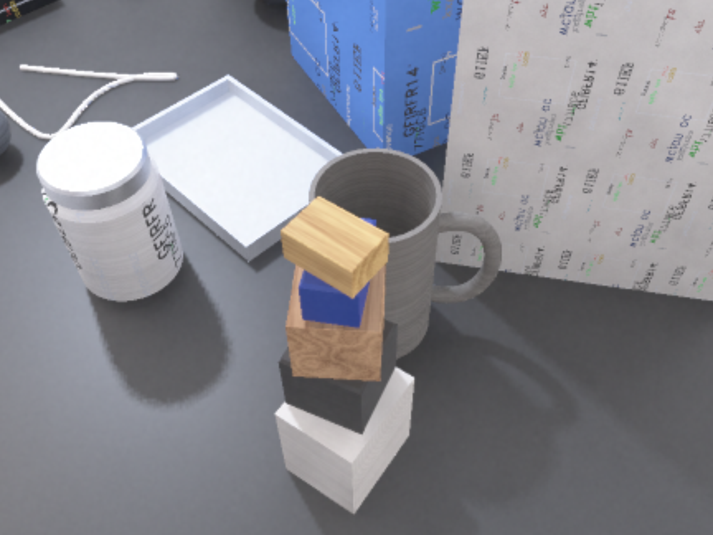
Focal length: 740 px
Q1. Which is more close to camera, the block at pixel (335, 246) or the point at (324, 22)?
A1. block at pixel (335, 246)

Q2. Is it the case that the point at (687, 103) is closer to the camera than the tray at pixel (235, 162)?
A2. Yes

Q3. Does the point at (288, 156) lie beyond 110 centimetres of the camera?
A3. No

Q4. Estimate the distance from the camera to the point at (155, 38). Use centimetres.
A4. 65.0

